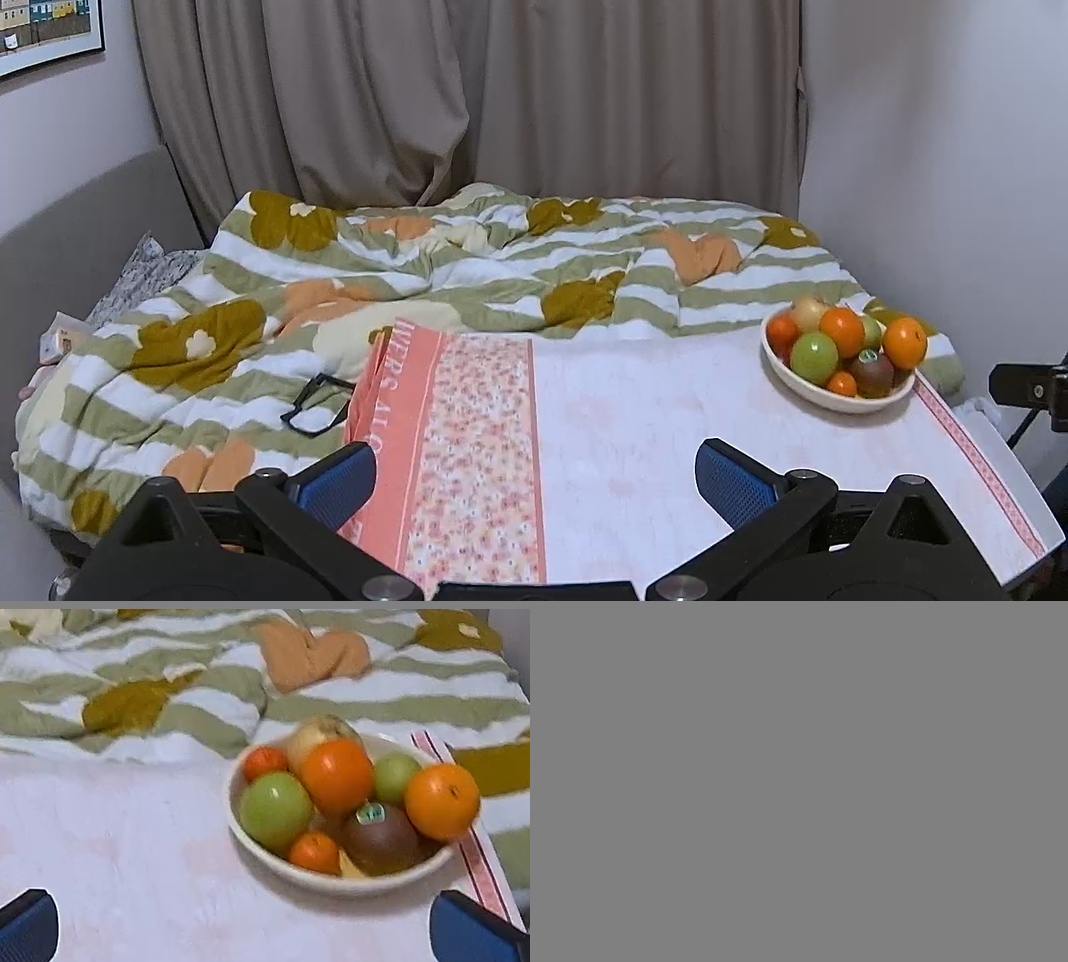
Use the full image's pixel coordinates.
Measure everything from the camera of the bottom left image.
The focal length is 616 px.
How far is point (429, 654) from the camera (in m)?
1.14
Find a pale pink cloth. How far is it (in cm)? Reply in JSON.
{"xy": [149, 888], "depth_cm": 45.4}
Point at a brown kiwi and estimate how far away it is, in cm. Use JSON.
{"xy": [380, 841], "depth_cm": 44.2}
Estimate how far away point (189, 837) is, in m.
0.50
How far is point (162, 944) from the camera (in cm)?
41.1
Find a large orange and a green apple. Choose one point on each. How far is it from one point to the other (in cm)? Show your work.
Large orange: pixel (338, 777), depth ≈ 45.4 cm
Green apple: pixel (275, 810), depth ≈ 44.4 cm
Offset in the image plane ≈ 5.4 cm
Depth offset = 45.4 - 44.4 = 1.0 cm
Distance = √(offset in the image plane² + depth offset²) = √(5.4² + 1.0²) = 5.5 cm
